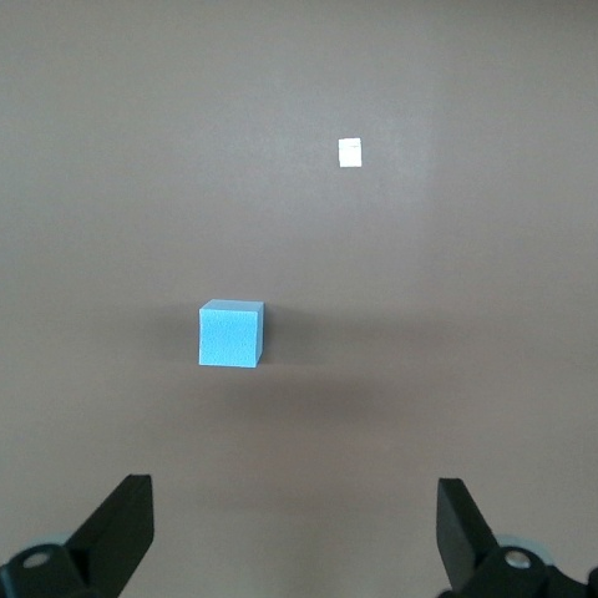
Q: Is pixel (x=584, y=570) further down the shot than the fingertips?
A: yes
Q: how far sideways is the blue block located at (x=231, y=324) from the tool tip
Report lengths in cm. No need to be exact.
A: 9 cm to the left
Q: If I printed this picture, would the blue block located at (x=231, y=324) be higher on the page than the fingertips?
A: yes
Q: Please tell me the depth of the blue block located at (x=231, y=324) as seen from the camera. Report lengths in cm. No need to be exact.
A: 50 cm
